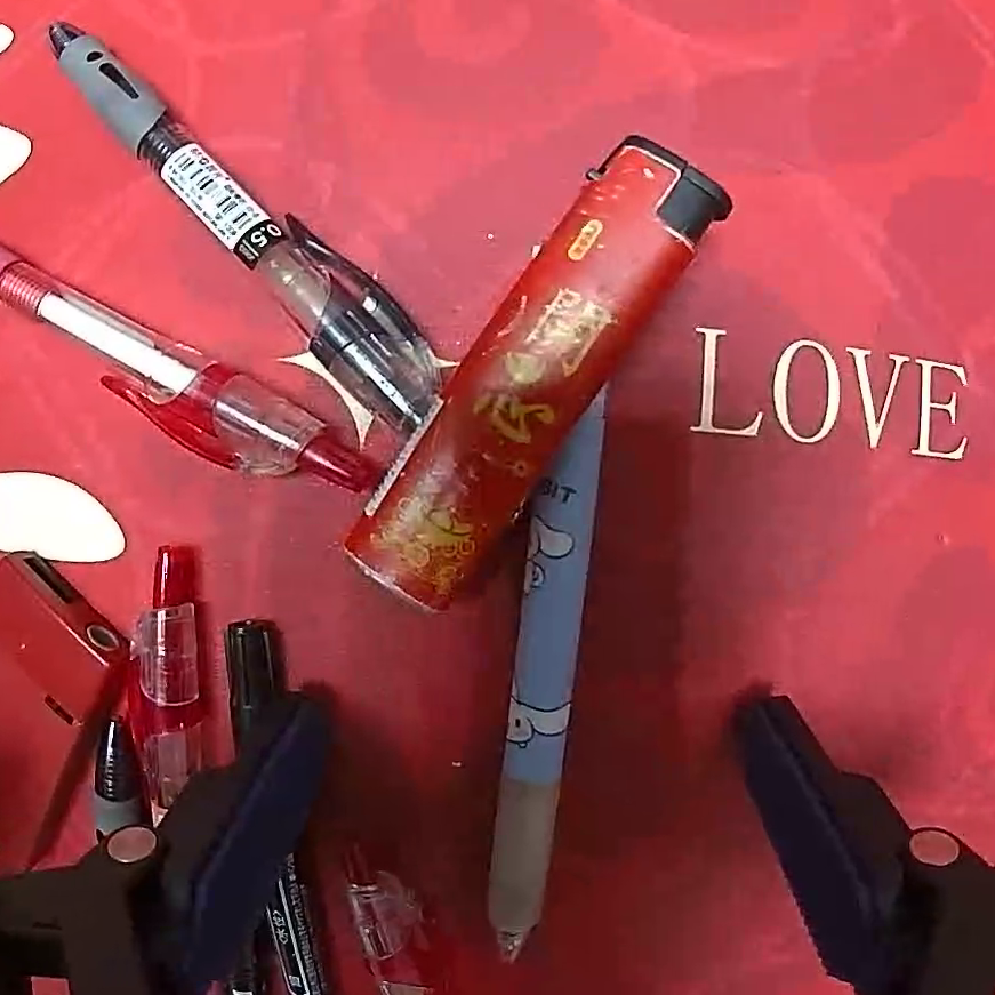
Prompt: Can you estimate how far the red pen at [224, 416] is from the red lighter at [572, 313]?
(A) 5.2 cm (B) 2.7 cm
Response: (A) 5.2 cm

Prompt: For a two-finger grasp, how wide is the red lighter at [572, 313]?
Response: 1.6 cm

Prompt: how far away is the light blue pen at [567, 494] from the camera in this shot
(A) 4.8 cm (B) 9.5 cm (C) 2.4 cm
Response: (B) 9.5 cm

